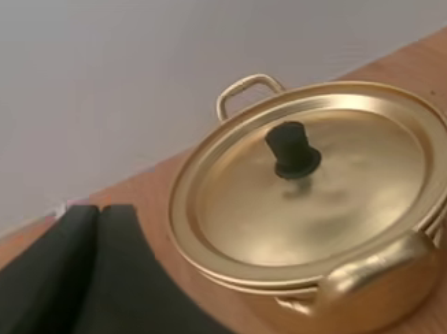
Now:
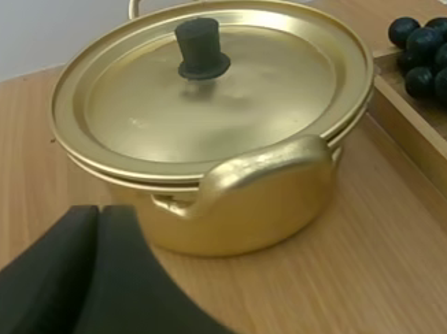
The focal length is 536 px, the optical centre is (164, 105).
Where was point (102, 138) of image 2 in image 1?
[220, 247]
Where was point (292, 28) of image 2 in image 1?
[373, 107]
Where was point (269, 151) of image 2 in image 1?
[375, 252]
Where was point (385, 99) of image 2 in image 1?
out of view
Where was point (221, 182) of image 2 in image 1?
[338, 287]
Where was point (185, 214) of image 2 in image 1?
[309, 312]
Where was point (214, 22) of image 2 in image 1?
[299, 125]
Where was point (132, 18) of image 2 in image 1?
[222, 120]
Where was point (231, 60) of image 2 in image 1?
[321, 154]
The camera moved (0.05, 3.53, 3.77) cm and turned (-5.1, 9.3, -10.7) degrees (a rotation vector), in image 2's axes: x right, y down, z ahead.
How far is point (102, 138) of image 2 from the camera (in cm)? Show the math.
Match in image 1: (220, 247)
Lens distortion: small
Corrected for the turn = (220, 247) rotated by (5.1, -9.3, 10.7) degrees = (111, 197)
Parallax in y = 197 − 138 = 59 px
Pixels from centre = 197 − 105 = 92 px
Depth = (focal length × move down − pixels from centre × move ahead) ÷ parallax = (536 × 3.53 − 92 × 3.77) ÷ 59 = (1892.08 − 346.84) ÷ 59 = 1545.24 ÷ 59 = 26.2 cm
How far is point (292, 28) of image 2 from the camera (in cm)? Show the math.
Match in image 1: (373, 107)
Lens distortion: small
Corrected for the turn = (373, 107) rotated by (5.1, -9.3, 10.7) degrees = (279, 90)
Parallax in y = 90 − 28 = 62 px
Pixels from centre = 90 − 105 = -15 px
Depth = (focal length × move down − pixels from centre × move ahead) ÷ parallax = (536 × 3.53 − (-15) × 3.77) ÷ 62 = (1892.08 − (-56.55)) ÷ 62 = 1948.63 ÷ 62 = 31.4 cm
